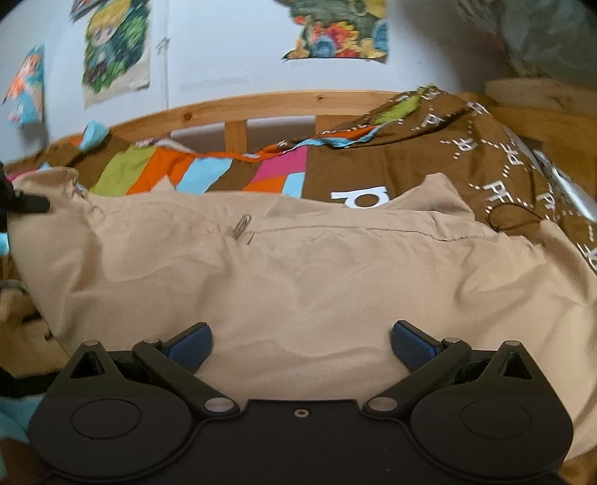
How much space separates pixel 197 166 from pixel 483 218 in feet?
1.594

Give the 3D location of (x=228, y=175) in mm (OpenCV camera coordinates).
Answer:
(-130, -143, 462)

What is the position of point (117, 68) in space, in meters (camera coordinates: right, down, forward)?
(-0.498, -0.509, 0.493)

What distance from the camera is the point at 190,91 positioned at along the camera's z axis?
54.3 cm

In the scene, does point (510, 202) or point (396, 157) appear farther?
point (396, 157)

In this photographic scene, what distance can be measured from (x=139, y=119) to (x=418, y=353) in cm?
69.5

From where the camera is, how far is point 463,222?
8.51 inches

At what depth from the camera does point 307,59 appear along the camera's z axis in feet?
1.649

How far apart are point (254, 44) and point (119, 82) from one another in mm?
384

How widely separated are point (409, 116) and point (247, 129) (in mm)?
324

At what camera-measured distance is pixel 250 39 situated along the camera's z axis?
48.3 centimetres

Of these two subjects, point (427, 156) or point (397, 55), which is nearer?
point (427, 156)

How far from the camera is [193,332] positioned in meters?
0.109

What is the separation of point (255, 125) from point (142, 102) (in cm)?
33.8

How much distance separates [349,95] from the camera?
18.79 inches

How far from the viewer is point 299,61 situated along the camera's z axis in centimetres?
50.6

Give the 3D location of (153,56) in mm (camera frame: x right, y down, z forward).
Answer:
(-375, -507, 490)

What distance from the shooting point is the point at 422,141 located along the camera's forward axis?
1.176 ft

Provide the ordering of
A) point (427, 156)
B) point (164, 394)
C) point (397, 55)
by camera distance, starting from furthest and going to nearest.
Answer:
point (397, 55) → point (427, 156) → point (164, 394)

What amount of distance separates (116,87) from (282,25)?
0.465 meters

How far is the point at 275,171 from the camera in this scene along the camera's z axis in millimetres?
434

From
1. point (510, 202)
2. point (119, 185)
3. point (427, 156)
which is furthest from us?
point (119, 185)

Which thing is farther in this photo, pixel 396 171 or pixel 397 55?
pixel 397 55
